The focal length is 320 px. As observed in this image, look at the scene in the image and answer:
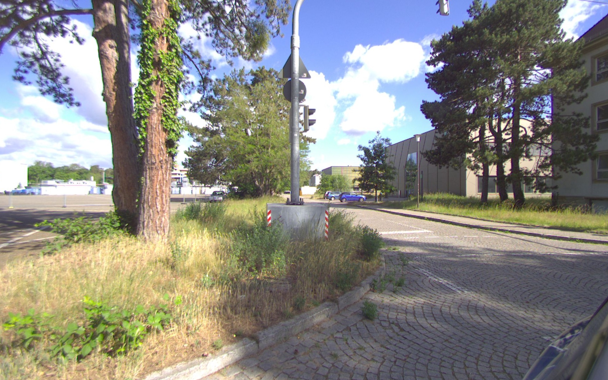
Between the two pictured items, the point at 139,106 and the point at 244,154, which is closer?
the point at 139,106

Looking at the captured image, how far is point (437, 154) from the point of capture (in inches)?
1062

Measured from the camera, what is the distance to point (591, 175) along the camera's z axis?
79.1ft

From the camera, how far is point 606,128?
22942 millimetres

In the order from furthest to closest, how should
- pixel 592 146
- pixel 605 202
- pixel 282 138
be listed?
pixel 282 138, pixel 605 202, pixel 592 146

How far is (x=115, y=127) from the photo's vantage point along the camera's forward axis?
7.49 metres

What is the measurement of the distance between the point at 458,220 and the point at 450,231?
15.2 feet

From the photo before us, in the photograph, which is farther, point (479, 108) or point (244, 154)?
point (244, 154)

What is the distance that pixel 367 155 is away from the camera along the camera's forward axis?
1384 inches

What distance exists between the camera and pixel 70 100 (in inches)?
474

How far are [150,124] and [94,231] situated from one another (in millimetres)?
2613

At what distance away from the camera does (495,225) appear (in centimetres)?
1357

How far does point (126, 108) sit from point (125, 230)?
2810 mm

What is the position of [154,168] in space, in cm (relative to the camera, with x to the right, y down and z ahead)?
(-324, -46, 692)

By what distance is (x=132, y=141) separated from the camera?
7.10m

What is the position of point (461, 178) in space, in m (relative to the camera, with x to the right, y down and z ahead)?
(19.66, -1.36, 40.03)

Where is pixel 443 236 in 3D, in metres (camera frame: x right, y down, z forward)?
(4.51, 1.43, 10.40)

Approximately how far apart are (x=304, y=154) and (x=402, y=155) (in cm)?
2825

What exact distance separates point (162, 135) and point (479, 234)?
10318 millimetres

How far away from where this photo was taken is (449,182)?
141 ft

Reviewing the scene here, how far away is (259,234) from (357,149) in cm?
3108

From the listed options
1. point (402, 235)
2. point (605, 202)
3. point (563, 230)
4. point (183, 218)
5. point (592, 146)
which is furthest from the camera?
point (605, 202)

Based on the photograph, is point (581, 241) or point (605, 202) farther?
point (605, 202)
